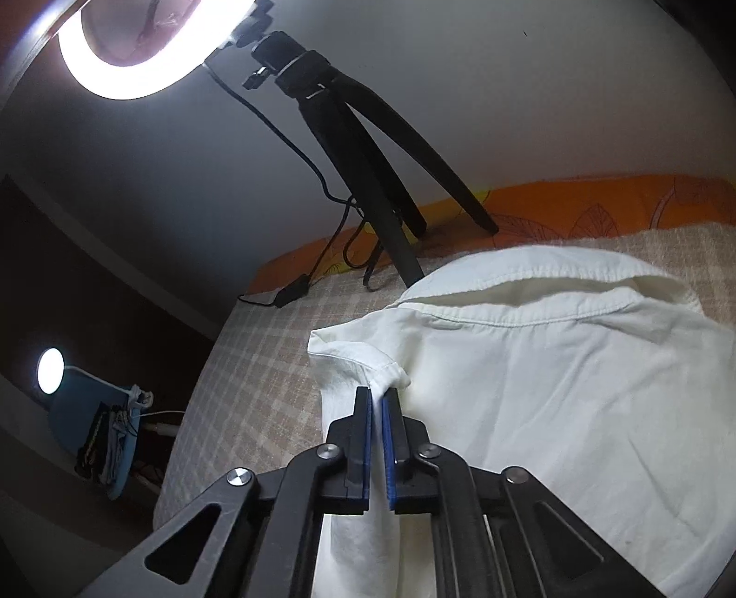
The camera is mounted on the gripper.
### Tell me the distance from the viewpoint to point 334,278. [meters]
In camera coordinates, point 334,278 has a depth of 0.30 m.

### I'd like the distance from the camera to point 511,444. [meters]
The depth of point 511,444 is 0.10 m.

### What is the depth value of point 594,375 (meters)?
Point 594,375 is at a depth of 0.09 m.

### Please tell me the depth of point 316,388 as seen from the camera. [meters]
Point 316,388 is at a depth of 0.22 m.

### Does point 541,415 sit beyond the 0.16 m mark from the camera?
no

